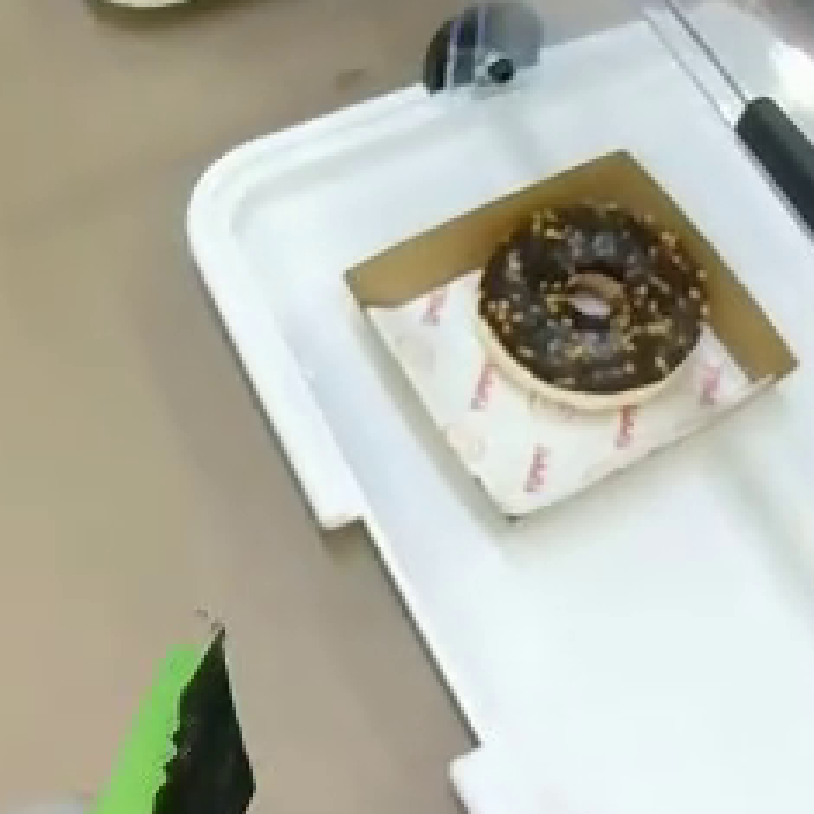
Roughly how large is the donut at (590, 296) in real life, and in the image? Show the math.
Physical span ~ 9.3 cm
Opposite edges: (479, 306), (704, 306)
Span in the image = 704 - 479 = 225 px
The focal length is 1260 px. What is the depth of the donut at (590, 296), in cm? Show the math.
Depth = focal length * physical span / span in the image = 1260 * 9.3 / 225 = 52.1 cm
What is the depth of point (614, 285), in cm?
52.3
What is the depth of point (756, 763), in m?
0.443
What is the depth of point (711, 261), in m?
0.528
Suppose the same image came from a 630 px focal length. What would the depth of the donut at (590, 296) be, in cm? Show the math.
Depth = focal length * physical span / span in the image = 630 * 9.3 / 225 = 26.0 cm
